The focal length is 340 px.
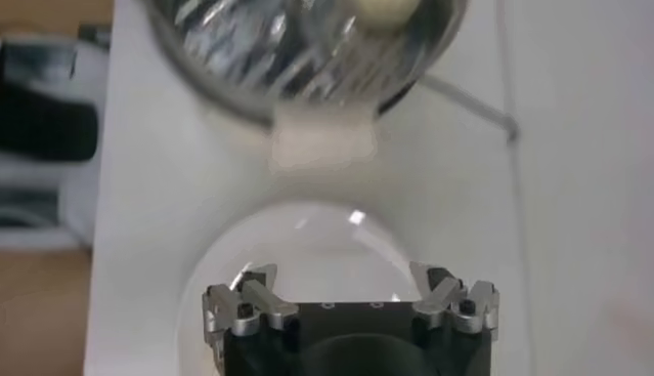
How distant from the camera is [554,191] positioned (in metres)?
0.53

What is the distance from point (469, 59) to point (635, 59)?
319 mm

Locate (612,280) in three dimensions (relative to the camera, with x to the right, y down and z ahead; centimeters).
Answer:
(44.8, 14.4, 51.7)

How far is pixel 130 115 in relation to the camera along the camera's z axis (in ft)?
1.46

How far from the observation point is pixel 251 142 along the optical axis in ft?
1.53

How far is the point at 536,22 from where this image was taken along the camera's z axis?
23.13 inches

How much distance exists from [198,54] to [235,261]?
0.24 meters

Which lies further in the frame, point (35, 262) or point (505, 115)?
point (35, 262)

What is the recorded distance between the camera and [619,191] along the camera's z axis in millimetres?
550

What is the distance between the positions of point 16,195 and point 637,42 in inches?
54.60

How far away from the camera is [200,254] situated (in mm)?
430

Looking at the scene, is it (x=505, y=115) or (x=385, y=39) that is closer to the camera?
(x=385, y=39)

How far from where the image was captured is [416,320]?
15.1 centimetres

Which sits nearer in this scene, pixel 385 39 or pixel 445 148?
pixel 385 39

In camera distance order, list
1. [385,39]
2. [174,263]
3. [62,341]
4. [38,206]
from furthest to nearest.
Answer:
[62,341]
[38,206]
[174,263]
[385,39]

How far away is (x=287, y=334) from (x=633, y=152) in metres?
0.69

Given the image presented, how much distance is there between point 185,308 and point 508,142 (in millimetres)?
528

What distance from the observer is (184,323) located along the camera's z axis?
0.40 m

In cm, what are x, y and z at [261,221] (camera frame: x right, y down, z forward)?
(-8.4, 4.3, 43.2)

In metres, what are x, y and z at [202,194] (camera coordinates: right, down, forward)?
(-0.164, 0.008, 0.444)

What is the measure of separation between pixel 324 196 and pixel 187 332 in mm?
242

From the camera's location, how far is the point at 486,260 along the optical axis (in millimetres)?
501

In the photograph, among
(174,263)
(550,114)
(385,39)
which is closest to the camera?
(385,39)
